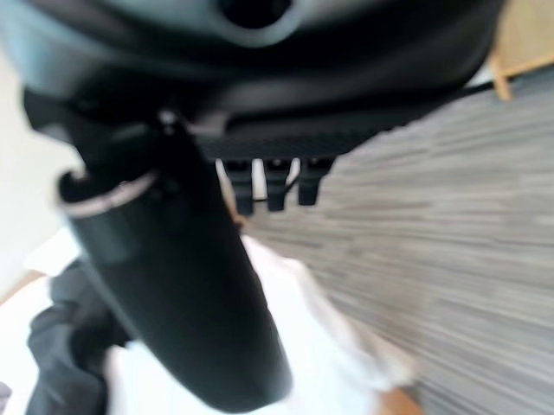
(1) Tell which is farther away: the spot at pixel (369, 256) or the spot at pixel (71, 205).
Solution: The spot at pixel (369, 256)
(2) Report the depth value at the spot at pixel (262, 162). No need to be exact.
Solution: Approx. 5 inches
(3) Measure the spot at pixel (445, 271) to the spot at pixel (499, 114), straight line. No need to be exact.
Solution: Approx. 32 inches
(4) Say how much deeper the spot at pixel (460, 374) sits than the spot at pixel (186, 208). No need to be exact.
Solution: Approx. 22 inches
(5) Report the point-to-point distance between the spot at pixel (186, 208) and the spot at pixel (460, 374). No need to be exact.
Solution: Approx. 34 inches
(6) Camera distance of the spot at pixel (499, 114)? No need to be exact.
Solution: Approx. 45 inches
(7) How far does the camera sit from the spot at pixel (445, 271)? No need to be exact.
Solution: Approx. 34 inches
